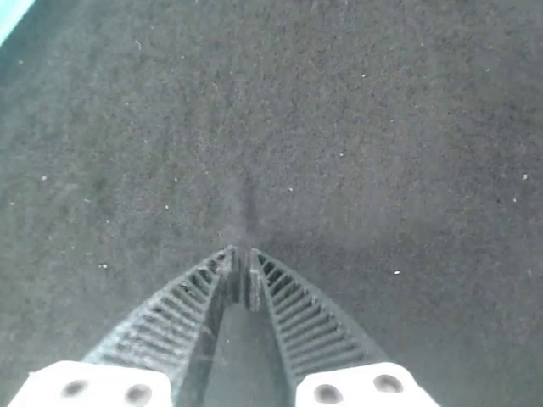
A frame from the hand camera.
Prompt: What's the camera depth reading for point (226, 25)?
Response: Maybe 6.1 in.

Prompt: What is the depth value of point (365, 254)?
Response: About 5.9 in.

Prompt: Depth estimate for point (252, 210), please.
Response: I'd estimate 5.9 in.

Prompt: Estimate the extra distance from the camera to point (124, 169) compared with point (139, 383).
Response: Approximately 3.2 in.

